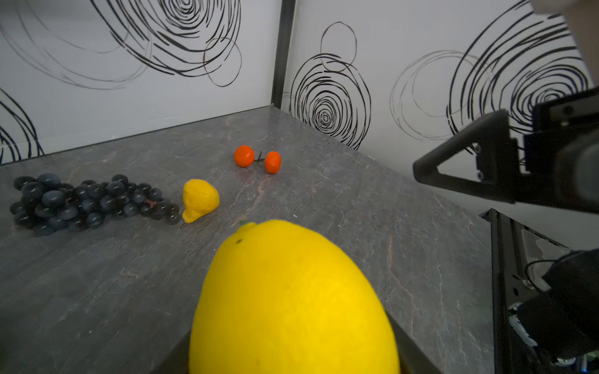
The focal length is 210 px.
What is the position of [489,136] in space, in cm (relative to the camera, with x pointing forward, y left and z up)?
(15.6, -14.3, 3.8)

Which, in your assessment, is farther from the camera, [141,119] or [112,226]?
[141,119]

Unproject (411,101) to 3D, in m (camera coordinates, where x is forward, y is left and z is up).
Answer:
(0.546, -0.297, 0.217)

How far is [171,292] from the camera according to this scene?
24.9 centimetres

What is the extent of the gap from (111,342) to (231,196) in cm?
23.0

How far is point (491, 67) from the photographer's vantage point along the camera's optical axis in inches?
17.16

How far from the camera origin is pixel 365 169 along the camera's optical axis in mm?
553

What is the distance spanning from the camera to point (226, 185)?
402 mm

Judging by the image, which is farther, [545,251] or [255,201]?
[545,251]

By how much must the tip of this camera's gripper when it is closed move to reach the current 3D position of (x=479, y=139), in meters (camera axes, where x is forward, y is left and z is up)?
(0.062, -0.137, 0.087)

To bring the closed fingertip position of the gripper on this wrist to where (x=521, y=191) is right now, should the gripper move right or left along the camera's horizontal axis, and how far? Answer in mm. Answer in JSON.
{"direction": "right", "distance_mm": 170}

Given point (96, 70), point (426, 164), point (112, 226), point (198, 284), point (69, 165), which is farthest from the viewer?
point (96, 70)

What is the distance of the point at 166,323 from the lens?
0.226m

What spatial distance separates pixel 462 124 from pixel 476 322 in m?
0.406

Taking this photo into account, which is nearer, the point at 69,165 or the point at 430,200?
the point at 69,165

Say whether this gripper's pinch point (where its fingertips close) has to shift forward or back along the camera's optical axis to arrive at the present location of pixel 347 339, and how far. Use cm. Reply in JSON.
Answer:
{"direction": "back", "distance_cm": 3.9}

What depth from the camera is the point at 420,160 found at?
0.524 feet

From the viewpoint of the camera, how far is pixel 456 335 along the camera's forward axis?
278 mm

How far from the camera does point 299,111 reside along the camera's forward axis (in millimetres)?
775

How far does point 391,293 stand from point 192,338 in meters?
0.311

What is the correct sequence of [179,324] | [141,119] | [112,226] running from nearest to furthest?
[179,324] → [112,226] → [141,119]

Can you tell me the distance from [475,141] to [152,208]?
0.386 meters

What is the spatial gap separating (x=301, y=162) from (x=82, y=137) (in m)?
0.462

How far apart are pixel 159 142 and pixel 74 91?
0.154m

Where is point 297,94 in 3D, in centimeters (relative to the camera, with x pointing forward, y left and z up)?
(75.4, 0.1, 32.2)

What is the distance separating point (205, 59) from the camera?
54.3 cm

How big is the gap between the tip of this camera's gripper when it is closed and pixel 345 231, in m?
0.295
